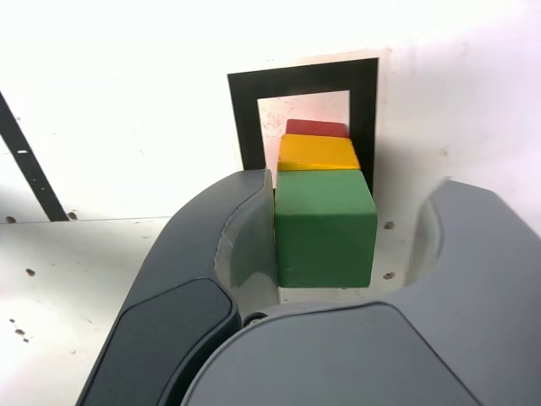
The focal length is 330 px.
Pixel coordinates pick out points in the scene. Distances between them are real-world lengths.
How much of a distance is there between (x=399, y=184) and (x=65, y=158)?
10.42 inches

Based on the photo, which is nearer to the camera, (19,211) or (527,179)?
(527,179)

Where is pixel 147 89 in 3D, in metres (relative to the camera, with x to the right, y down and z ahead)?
(-0.084, -0.080, 0.230)

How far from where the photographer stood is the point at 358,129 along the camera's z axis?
0.755 ft

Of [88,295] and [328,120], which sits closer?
[328,120]

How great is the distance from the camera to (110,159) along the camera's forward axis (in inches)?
10.32

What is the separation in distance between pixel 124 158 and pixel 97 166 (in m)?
0.026

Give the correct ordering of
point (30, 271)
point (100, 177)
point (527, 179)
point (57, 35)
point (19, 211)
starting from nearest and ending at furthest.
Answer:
point (57, 35) < point (527, 179) < point (100, 177) < point (19, 211) < point (30, 271)

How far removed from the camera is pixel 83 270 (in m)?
0.332

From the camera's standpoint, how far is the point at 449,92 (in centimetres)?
21.2

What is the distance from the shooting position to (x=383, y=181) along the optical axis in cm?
24.9

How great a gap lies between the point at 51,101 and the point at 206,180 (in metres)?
0.127

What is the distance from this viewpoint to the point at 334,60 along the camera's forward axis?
0.208m

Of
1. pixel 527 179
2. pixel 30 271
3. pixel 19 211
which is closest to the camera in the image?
pixel 527 179

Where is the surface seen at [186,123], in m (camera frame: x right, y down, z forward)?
(-0.059, -0.058, 0.240)

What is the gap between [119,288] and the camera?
13.41 inches

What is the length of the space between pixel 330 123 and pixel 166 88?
0.117 meters

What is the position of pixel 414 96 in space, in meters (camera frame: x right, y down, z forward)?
(0.096, -0.070, 0.215)

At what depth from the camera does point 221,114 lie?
23.4cm

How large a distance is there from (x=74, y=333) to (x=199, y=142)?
306 millimetres

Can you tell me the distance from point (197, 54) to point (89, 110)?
95 mm

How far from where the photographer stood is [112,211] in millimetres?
289

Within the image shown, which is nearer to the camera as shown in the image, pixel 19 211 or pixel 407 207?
pixel 407 207
